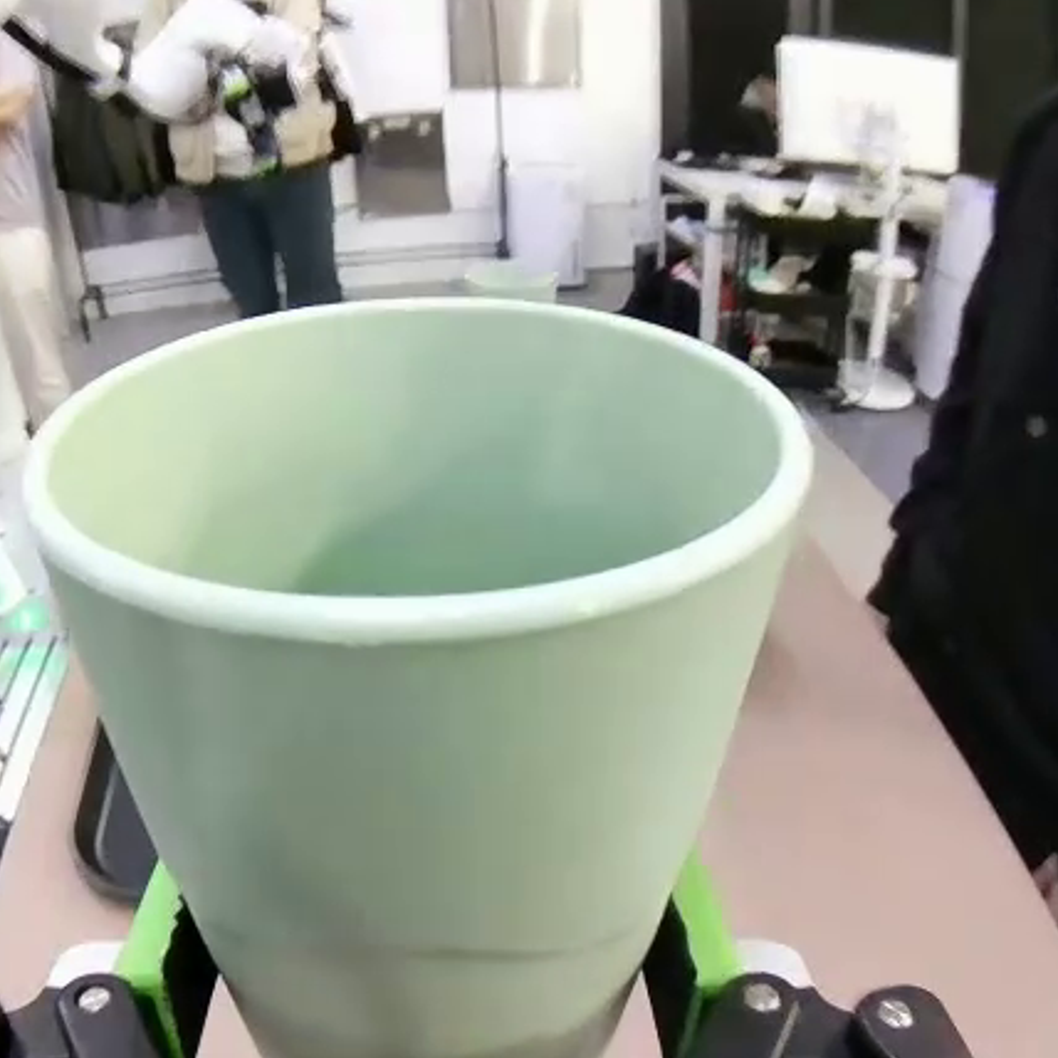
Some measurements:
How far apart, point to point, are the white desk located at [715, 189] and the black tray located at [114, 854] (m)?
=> 3.041 m
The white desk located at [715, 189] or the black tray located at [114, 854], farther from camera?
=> the white desk
